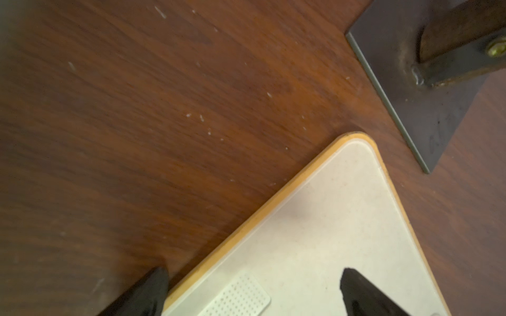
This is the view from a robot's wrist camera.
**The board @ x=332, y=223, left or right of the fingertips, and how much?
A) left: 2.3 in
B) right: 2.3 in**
B)

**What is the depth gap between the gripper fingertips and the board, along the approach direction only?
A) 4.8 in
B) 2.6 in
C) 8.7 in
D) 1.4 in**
D)

